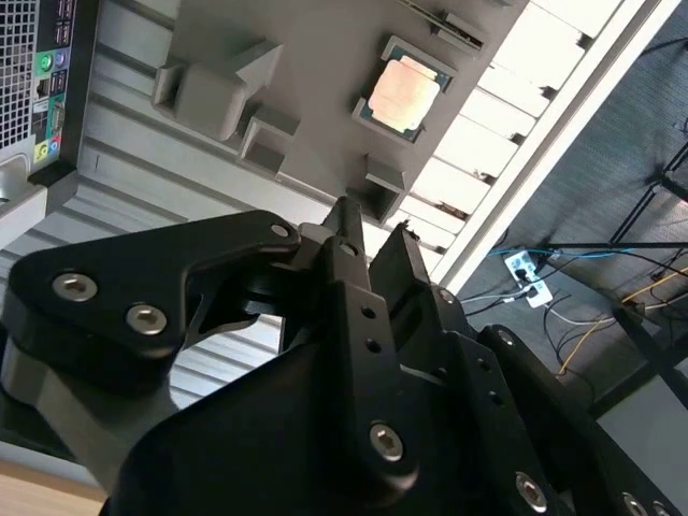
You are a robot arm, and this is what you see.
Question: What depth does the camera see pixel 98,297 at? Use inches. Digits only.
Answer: 2.7

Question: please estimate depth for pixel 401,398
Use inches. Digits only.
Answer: 2.8

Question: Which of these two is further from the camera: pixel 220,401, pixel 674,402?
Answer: pixel 674,402

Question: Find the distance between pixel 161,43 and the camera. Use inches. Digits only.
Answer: 12.6

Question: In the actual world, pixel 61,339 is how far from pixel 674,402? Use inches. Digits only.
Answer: 76.5

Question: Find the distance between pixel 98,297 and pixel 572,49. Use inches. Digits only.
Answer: 14.0

